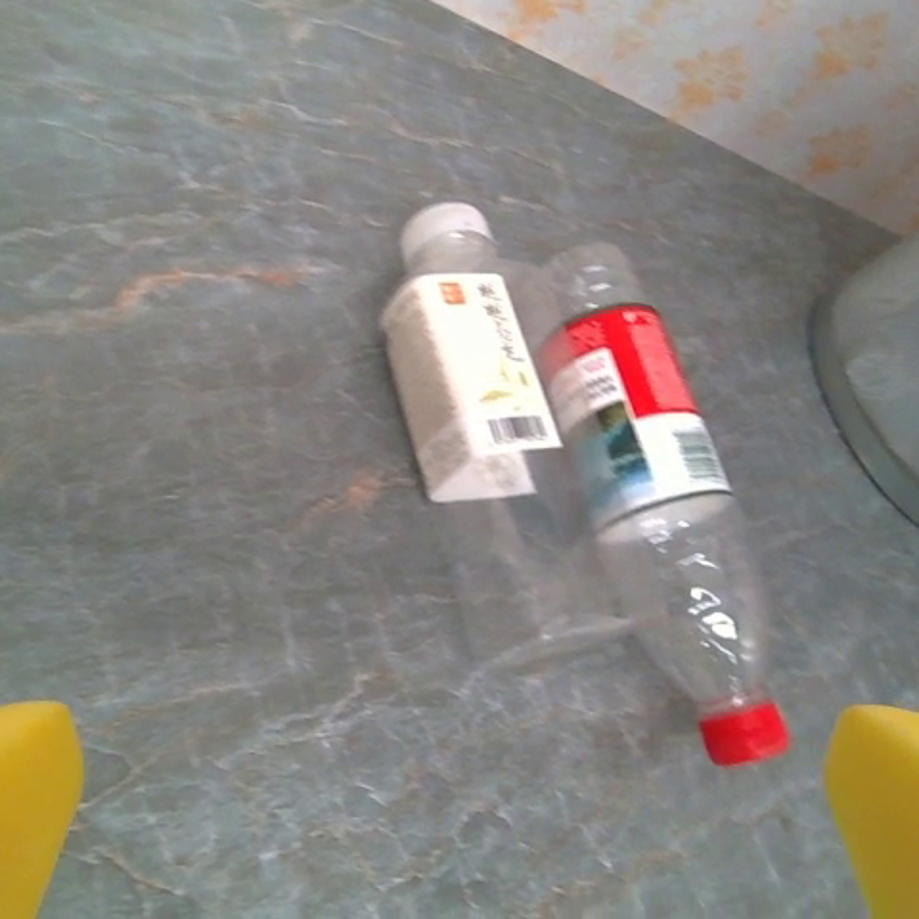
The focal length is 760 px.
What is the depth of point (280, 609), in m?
0.260
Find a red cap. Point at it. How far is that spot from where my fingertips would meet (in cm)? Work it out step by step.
Where the fingertips would meet: at (452, 739), depth ≈ 9.4 cm
Red cap: at (747, 736), depth ≈ 28.5 cm
Ahead = object depth - fingertip depth = 28.5 - 9.4 = 19.1 cm
Right of the fingertips ≈ 11.5 cm
Down from the fingertips ≈ 7.0 cm
Straight-line distance = sqrt(ahead^2 + right^2 + down^2) = sqrt(19.1^2 + 11.5^2 + 7.0^2) = 23.4 cm
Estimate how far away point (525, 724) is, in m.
0.289
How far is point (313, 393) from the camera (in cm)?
30.4
